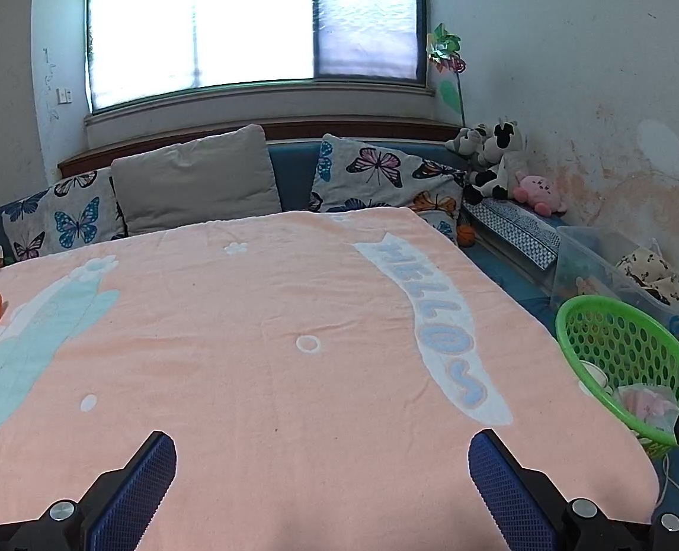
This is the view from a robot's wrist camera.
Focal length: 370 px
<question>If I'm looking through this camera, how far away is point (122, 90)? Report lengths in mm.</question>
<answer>Approx. 1707 mm</answer>
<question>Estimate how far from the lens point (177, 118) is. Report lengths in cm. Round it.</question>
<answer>Approx. 179 cm</answer>
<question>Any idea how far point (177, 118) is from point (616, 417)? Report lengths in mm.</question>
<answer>Approx. 2195 mm</answer>
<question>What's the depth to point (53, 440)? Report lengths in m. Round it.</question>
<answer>Approx. 0.23 m</answer>
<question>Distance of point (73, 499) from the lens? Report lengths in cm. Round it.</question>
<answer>Approx. 18 cm</answer>
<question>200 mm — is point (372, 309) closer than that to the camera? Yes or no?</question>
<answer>No</answer>
